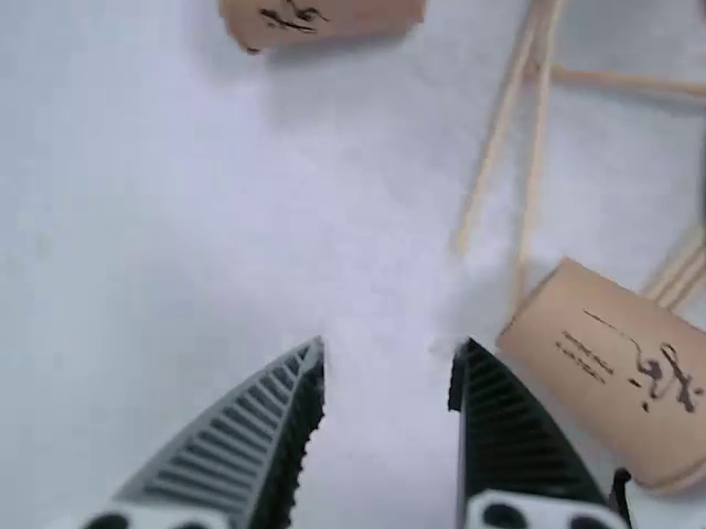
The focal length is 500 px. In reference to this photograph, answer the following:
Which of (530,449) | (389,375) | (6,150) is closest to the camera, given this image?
(530,449)

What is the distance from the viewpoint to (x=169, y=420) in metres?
0.336

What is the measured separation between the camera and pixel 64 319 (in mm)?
349

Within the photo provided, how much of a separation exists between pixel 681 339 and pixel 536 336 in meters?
0.052

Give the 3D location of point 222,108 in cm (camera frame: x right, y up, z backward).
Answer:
(-7.6, 9.1, -29.0)

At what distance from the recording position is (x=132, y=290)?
1.076ft

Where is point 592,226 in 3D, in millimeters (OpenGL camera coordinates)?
(116, 18, -241)

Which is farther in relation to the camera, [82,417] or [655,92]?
[82,417]

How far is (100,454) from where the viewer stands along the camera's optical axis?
0.359 meters

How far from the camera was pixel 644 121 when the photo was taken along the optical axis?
9.02 inches

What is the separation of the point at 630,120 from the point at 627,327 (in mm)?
101

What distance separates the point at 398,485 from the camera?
0.293 metres

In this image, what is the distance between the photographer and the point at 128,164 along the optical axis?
315mm

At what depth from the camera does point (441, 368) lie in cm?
27.4

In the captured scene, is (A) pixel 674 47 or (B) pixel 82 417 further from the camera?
(B) pixel 82 417

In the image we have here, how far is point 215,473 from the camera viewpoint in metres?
0.086

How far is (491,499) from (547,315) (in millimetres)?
136

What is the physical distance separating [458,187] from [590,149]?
6.3cm

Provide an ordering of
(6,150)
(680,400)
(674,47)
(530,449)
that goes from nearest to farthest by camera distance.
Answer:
1. (530,449)
2. (680,400)
3. (674,47)
4. (6,150)

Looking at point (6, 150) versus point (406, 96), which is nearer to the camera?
point (406, 96)

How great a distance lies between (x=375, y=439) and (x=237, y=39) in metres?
0.225

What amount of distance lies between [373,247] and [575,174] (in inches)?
4.22

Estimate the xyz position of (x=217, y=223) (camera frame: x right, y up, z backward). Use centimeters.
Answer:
(-8.2, 2.5, -30.2)
